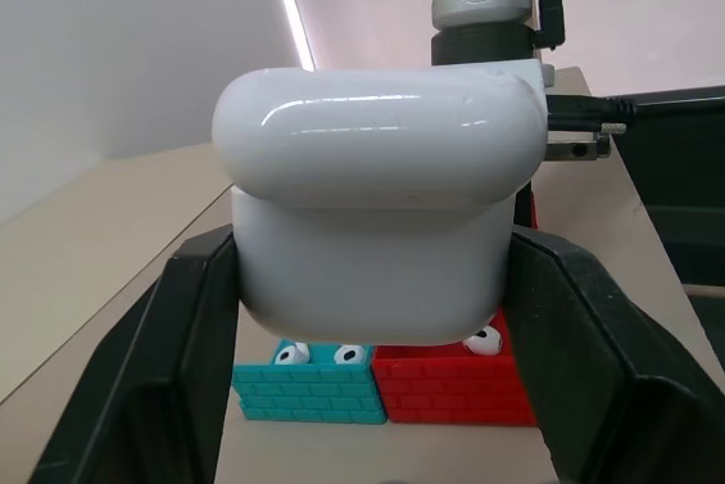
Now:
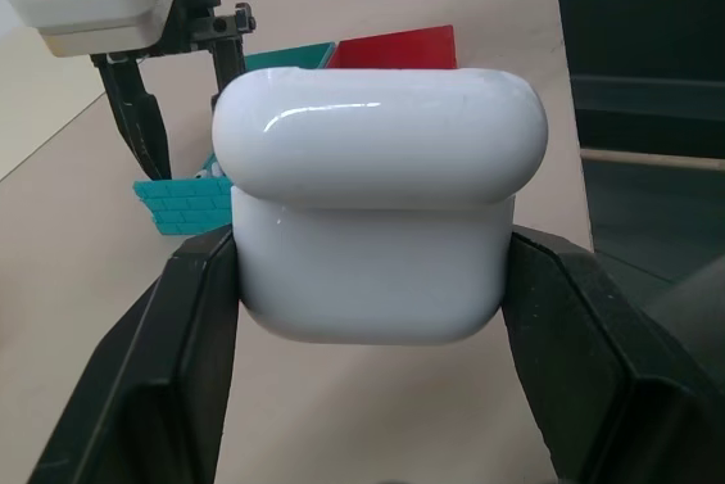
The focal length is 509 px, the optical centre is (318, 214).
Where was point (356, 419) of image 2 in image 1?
out of view
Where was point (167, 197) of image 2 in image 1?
[259, 381]
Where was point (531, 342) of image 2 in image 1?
on the gripper
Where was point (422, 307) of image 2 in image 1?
moved
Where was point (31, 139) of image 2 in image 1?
[96, 298]
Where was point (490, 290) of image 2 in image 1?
on the gripper
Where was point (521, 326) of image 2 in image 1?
on the gripper
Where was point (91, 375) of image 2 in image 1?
on the gripper
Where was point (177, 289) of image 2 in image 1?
on the gripper
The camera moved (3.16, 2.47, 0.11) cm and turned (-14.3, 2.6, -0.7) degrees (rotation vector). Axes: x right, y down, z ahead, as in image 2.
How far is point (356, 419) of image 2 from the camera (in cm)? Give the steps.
Match in image 1: out of view, so can't triangulate
Estimated depth: about 14.8 cm
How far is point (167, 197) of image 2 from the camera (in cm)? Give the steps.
Match in image 1: (259, 381)
Lens distortion: small
Without the rotation = (259, 381) rotated by (14.3, -2.6, 0.7) degrees = (238, 248)
Parallax in x = 238 - 167 = 71 px
Pixels from centre = 238 - 318 = -80 px
Depth = (focal length * move right - pixels from centre * move ahead) / parallax = (509 * 3.16 - (-80) * 0.11) / 71 = (1608.44 - (-8.8)) / 71 = 1617.24 / 71 = 22.8 cm
